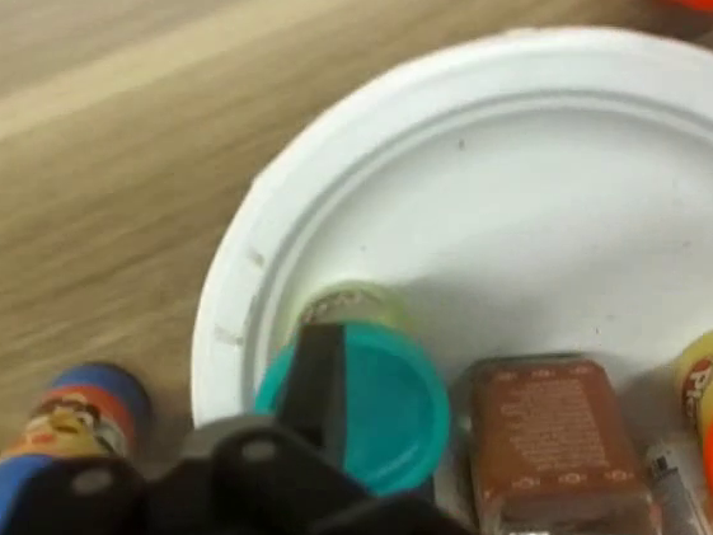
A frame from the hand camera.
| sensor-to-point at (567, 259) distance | 0.280 metres |
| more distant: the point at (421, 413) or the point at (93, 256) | the point at (93, 256) |
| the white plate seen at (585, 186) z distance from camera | 0.270 metres |
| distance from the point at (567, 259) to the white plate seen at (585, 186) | 0.024 metres |
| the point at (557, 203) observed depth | 0.273 metres |
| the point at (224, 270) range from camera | 0.267 metres |
